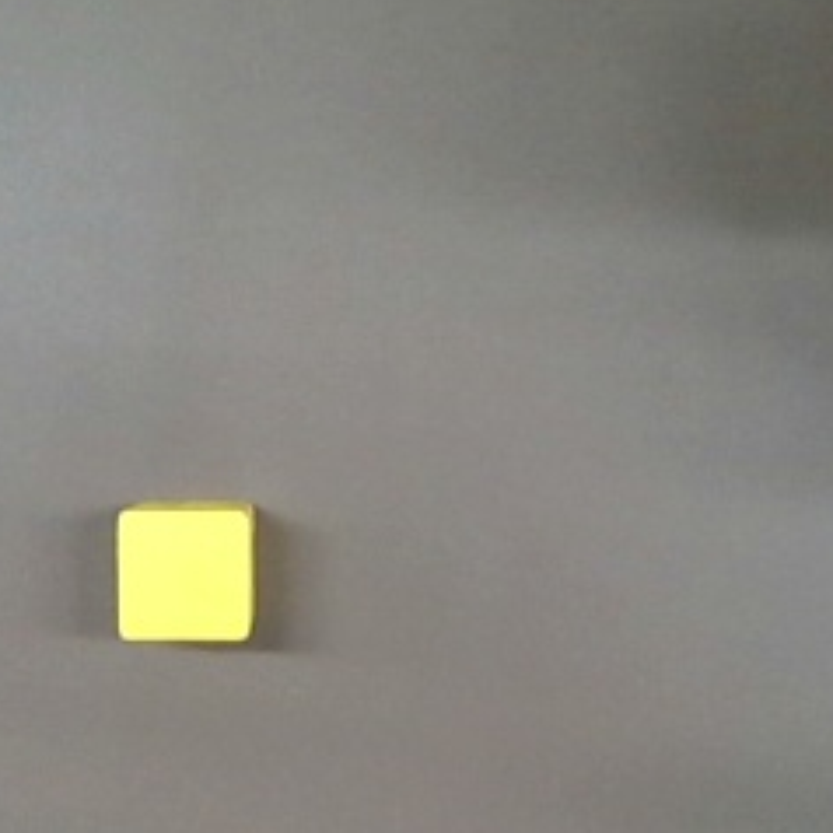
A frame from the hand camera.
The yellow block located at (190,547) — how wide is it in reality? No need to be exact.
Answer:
0.05 m
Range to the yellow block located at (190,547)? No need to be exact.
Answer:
0.51 m
